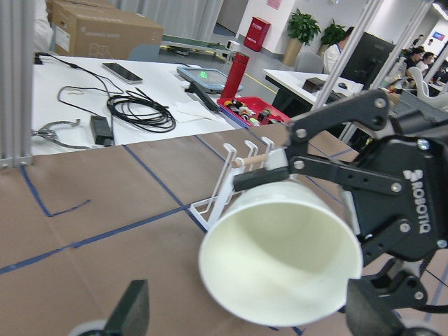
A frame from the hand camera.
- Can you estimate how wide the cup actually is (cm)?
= 8.9
